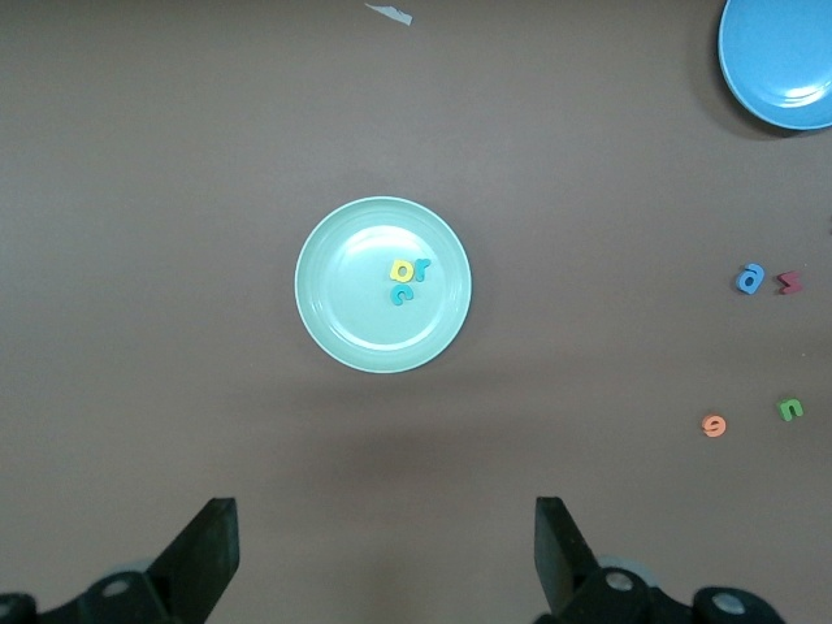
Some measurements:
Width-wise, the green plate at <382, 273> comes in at 19.7 centimeters.
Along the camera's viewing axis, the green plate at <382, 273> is 58.4 centimeters out.
